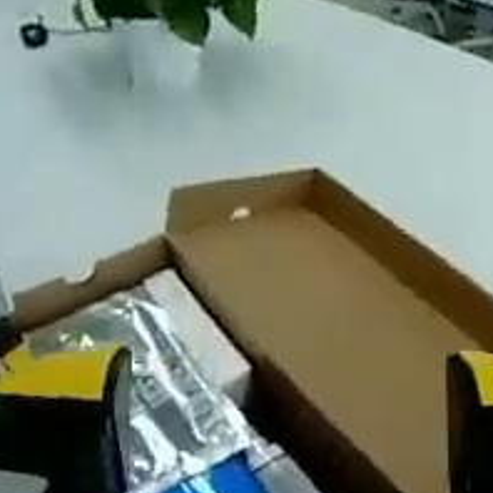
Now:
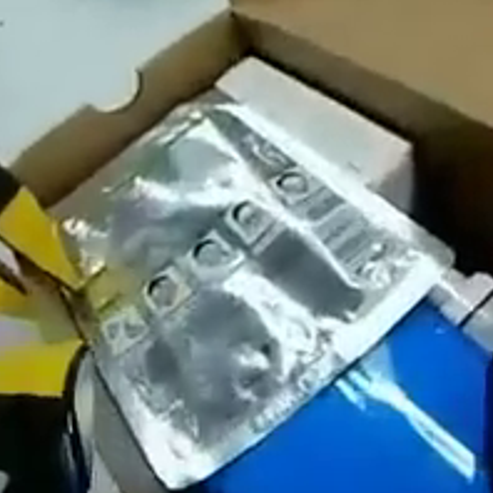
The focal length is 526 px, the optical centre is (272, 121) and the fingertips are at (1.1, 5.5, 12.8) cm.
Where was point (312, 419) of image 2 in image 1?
out of view
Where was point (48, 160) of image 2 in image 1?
[29, 305]
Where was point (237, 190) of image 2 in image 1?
[147, 367]
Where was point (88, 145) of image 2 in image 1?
[55, 301]
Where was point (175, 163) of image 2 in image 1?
[111, 335]
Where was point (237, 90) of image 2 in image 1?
[157, 293]
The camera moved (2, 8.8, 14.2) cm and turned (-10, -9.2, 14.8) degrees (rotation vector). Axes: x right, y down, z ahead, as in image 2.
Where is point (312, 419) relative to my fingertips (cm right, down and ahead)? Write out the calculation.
Match in image 1: out of view, so can't triangulate
Depth: about 13.4 cm
Right of the camera: about 1.1 cm
Down from the camera: about 8.6 cm
From the fingertips = (right, down, depth) - fingertips = (1.1, 8.6, 13.4) - (1.1, 5.5, 12.8) = (0.0, 3.1, 0.6) cm
Is that point where the fingertips would close? no
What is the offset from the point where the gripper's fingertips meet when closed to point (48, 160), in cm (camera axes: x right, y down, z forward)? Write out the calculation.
Match in image 1: (29, 305)
Lens distortion: too large to triangulate
Depth: about 24.4 cm
Right of the camera: about -11.2 cm
Down from the camera: about 2.0 cm
From the fingertips = (right, down, depth) - fingertips = (-11.2, 2.0, 24.4) - (1.1, 5.5, 12.8) = (-12.3, -3.5, 11.6) cm
Is that point where the fingertips would close? no
